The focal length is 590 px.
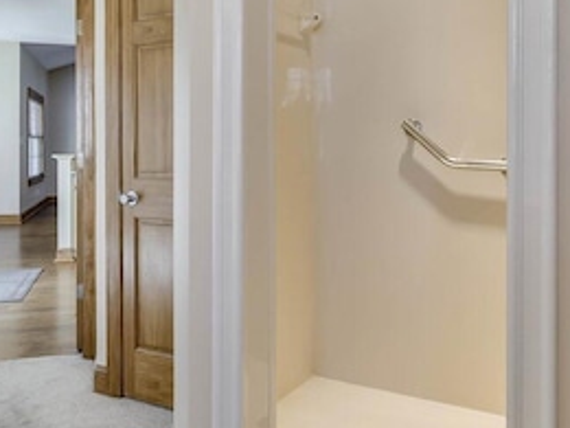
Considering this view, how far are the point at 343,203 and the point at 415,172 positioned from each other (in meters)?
0.35

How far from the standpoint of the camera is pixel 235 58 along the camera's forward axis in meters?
1.57

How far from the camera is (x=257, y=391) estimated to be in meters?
1.71

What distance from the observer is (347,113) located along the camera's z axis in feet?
8.17

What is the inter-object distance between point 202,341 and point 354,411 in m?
0.96

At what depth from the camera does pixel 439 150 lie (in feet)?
7.48

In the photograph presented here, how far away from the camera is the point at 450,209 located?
7.68ft

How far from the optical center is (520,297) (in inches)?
47.6

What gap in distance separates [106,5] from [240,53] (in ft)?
4.75

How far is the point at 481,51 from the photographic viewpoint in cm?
218

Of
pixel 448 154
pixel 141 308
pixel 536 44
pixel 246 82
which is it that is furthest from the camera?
pixel 141 308

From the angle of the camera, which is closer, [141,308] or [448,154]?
[448,154]

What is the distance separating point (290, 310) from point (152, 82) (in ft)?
3.82

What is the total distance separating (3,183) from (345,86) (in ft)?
26.1

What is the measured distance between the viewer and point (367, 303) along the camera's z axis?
2.56m

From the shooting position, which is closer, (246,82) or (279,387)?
(246,82)

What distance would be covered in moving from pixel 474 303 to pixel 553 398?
3.72ft

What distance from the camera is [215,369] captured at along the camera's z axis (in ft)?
5.47

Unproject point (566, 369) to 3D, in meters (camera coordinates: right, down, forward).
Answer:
(0.57, 0.31, 1.20)

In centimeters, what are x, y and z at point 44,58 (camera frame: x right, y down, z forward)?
(-420, -278, 1032)

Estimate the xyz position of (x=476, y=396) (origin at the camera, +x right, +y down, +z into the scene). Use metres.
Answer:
(0.76, 0.70, 2.35)

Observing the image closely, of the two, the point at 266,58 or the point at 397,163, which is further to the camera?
the point at 397,163

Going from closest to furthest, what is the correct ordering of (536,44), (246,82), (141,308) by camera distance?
(536,44) → (246,82) → (141,308)
